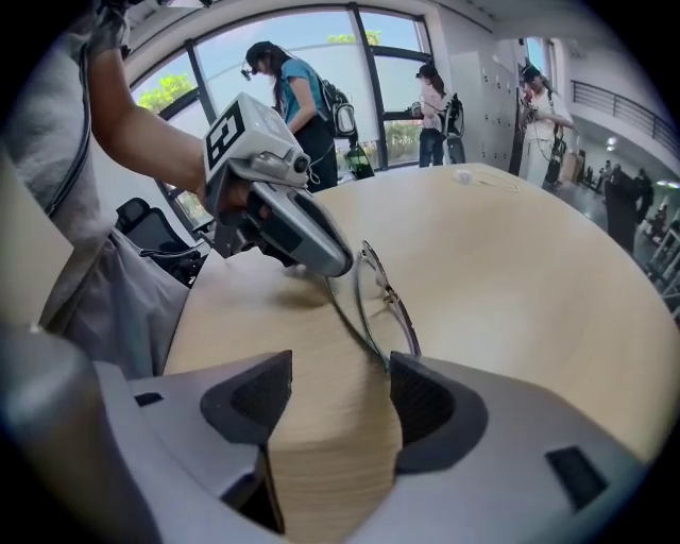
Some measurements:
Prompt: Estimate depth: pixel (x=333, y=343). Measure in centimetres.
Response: 14.1 centimetres

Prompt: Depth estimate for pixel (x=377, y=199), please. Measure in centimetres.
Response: 33.3 centimetres

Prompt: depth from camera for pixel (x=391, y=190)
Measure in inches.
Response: 13.8 inches

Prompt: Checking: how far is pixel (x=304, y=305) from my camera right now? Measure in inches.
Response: 7.0 inches

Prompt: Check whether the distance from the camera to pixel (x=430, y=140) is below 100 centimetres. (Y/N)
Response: N

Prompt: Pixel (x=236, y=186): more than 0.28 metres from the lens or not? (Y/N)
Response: N

